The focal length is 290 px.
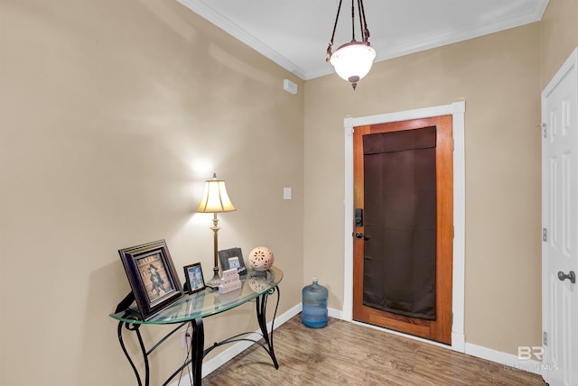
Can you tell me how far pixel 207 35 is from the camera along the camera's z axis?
2.15m

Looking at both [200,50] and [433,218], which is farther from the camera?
[433,218]

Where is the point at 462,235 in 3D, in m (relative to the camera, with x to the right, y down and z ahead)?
(1.46, 0.36, 2.43)

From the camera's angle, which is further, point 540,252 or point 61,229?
point 540,252

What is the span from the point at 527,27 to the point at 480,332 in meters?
2.42

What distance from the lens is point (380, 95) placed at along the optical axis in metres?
2.81

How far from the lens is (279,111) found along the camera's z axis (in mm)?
2912

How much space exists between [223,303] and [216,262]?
445 millimetres

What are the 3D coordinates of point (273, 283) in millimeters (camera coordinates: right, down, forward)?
(-109, 625, 1996)

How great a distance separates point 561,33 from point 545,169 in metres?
0.86

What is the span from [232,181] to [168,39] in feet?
3.55

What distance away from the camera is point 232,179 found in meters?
2.37

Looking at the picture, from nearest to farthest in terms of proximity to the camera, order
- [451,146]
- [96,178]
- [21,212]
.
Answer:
[21,212], [96,178], [451,146]

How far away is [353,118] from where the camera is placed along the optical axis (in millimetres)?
2957

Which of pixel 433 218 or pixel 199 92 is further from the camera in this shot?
pixel 433 218

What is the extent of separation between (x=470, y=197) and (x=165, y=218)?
2.36 metres

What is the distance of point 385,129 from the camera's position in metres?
2.80

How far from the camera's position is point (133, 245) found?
169 cm

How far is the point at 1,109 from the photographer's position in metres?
1.21

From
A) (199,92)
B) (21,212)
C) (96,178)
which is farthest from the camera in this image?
(199,92)

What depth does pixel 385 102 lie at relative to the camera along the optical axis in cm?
279

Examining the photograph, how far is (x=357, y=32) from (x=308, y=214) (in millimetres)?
1819

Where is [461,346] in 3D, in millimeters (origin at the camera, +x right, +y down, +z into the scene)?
(1437, 1279, 2406)
